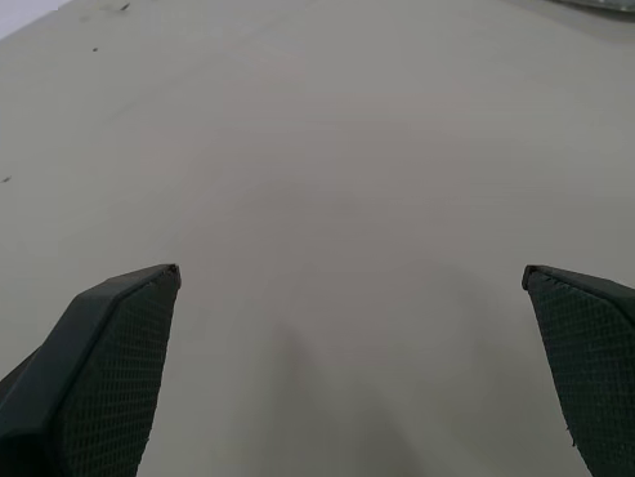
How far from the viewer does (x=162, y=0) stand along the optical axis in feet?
1.680

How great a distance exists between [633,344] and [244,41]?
34.1 centimetres

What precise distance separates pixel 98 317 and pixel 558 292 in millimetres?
77

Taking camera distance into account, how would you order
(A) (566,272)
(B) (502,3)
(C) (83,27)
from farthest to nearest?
(C) (83,27) > (B) (502,3) > (A) (566,272)

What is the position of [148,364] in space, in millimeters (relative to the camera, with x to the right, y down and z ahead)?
(-28, 21, 82)

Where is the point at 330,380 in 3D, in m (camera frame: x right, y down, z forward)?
(0.003, 0.040, 0.141)

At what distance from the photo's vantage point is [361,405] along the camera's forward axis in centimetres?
13.2

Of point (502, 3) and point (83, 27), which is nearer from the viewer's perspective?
point (502, 3)

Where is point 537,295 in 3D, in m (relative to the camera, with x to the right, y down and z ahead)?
(0.043, 0.011, 0.100)

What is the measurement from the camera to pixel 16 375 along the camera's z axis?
0.200 ft

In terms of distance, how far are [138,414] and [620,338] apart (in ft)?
0.234

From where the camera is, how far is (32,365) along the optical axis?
0.061 meters

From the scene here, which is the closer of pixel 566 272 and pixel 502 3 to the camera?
pixel 566 272

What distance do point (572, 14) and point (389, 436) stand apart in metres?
0.223

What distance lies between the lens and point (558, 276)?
9.3 cm

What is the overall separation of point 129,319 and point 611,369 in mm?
71

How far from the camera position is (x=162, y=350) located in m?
0.091

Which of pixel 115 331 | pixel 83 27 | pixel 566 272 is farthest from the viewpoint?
pixel 83 27

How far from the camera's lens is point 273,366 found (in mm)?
149

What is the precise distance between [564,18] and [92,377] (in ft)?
0.861

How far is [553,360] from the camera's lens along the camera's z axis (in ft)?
0.303

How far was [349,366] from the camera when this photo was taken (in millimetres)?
142
